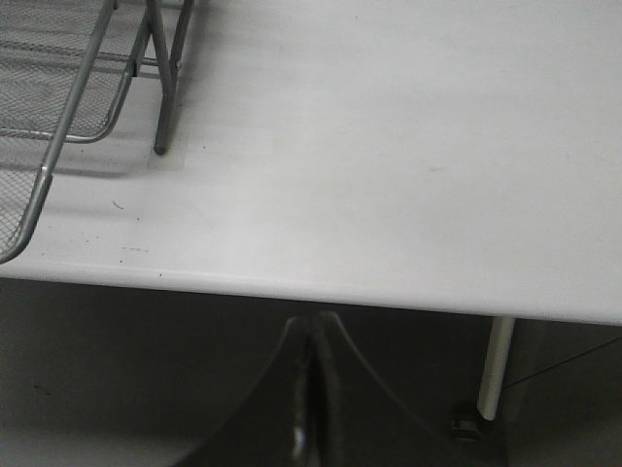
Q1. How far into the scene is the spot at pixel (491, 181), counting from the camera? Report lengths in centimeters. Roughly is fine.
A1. 42

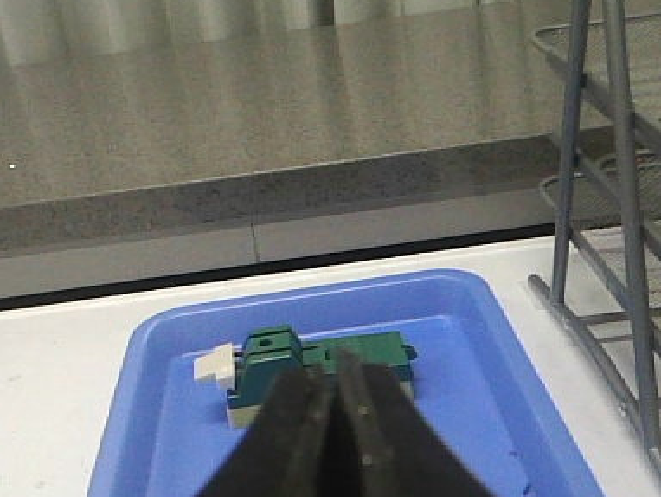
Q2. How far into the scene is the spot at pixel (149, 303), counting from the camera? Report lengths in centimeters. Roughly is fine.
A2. 72

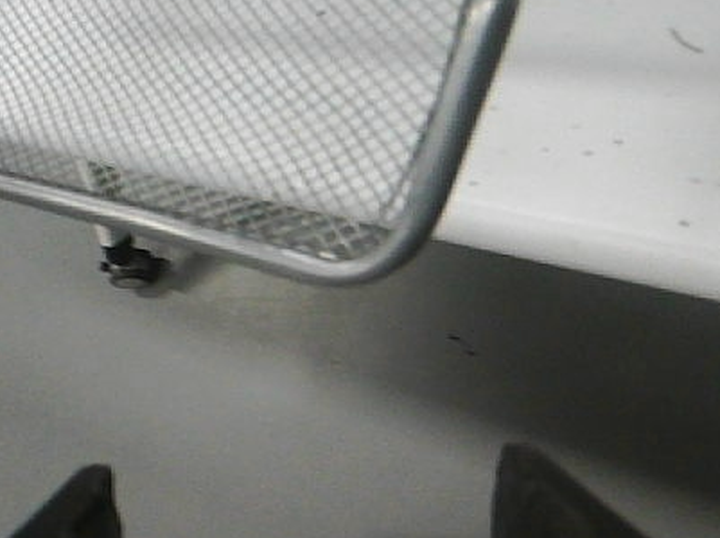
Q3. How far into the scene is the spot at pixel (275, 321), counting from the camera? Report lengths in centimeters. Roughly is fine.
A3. 114

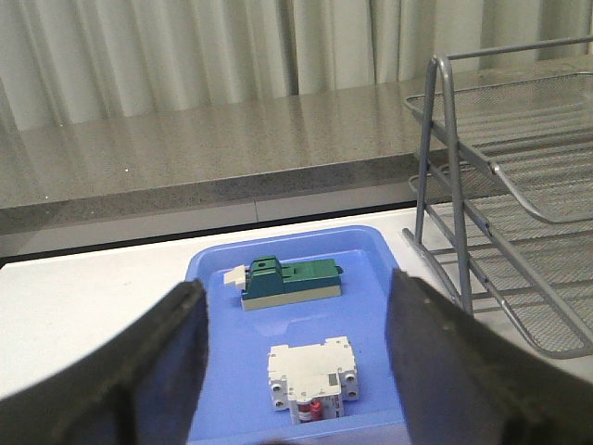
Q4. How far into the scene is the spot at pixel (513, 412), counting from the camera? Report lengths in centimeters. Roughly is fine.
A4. 7

